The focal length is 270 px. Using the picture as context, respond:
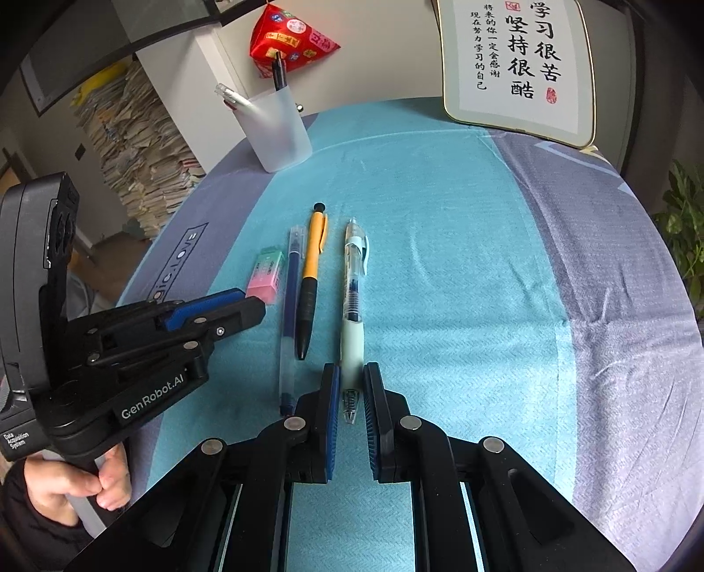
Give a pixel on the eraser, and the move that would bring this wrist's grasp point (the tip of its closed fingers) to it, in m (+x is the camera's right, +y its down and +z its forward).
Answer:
[265,276], offset (-0.058, -0.052, 0.047)

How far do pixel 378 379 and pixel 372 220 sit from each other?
5.16 inches

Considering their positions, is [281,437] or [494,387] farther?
[494,387]

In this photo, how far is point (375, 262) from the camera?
0.172m

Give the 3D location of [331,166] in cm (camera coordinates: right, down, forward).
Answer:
(-1.9, -14.2, 26.2)

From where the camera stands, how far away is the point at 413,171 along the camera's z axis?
220 mm

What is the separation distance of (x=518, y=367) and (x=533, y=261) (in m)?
0.072

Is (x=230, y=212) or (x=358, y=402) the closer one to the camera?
(x=358, y=402)

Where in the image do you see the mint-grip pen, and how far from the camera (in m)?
(353,308), 0.144 m

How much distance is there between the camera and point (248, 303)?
6.15 inches

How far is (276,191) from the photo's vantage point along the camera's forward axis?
0.263m

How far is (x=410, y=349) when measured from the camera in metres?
0.133

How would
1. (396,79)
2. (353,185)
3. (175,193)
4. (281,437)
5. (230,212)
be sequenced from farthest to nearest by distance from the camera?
(175,193)
(396,79)
(230,212)
(353,185)
(281,437)

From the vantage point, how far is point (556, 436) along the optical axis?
0.284 ft

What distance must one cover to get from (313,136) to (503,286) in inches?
12.93

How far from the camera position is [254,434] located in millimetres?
128

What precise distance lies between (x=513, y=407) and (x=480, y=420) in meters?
0.018

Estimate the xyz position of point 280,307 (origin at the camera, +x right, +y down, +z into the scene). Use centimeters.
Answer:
(-4.5, 0.5, 17.1)

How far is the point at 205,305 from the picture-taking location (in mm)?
155
